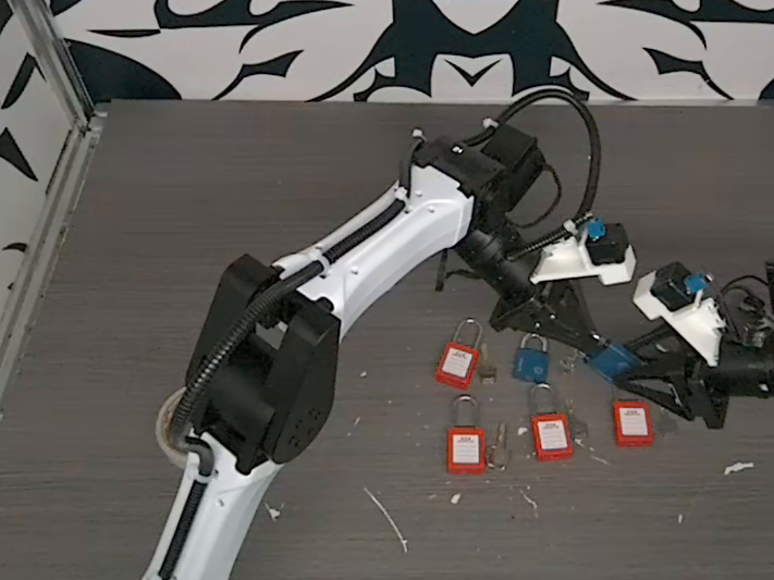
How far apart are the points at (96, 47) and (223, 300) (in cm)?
78.7
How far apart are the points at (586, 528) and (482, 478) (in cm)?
11.8
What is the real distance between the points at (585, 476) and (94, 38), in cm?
90.5
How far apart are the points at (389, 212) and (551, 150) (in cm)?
63.2
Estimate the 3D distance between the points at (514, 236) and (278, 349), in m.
0.296
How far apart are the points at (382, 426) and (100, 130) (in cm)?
64.9
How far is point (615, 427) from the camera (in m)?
0.913
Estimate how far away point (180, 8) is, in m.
1.154
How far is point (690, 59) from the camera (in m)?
1.234
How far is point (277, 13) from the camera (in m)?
1.165
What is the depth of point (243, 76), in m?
1.252
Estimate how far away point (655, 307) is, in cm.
72.8
